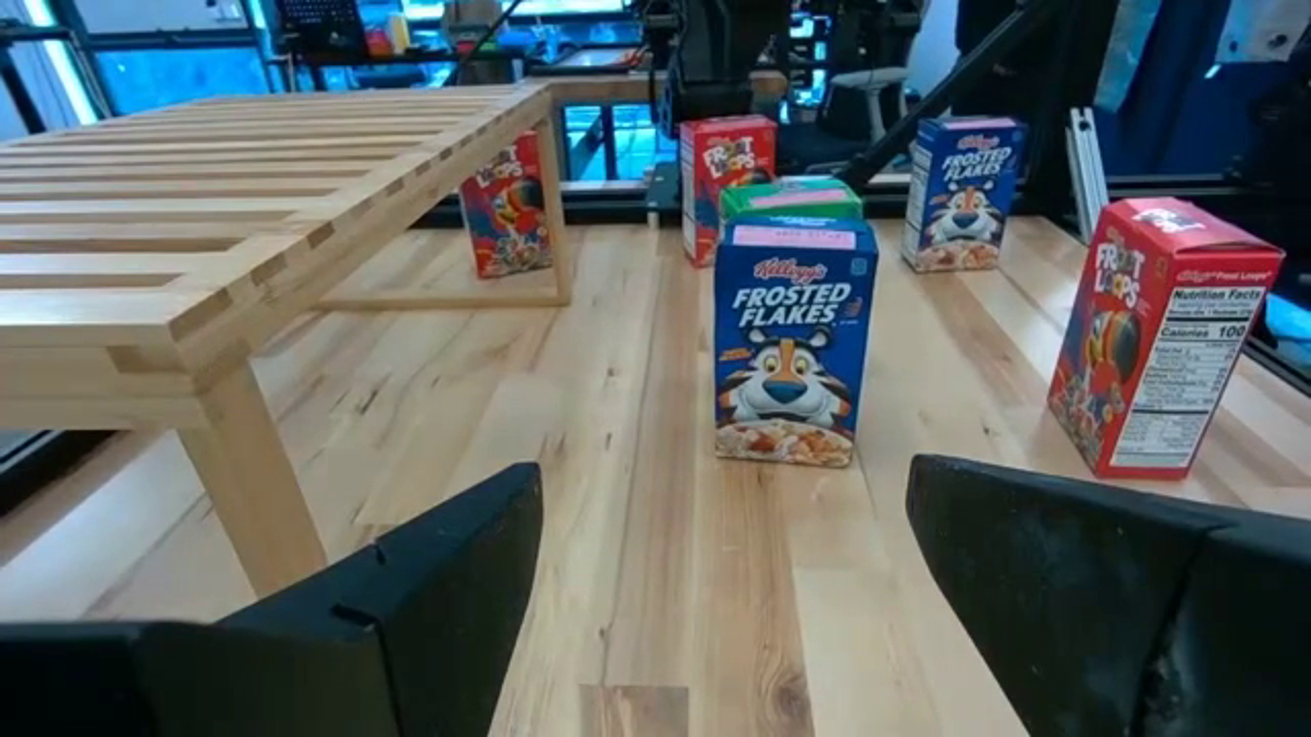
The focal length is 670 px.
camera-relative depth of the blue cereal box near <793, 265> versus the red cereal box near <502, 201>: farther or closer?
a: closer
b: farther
a
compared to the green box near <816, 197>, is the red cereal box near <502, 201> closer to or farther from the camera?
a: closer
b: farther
b
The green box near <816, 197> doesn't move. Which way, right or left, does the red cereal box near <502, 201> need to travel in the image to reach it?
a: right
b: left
a
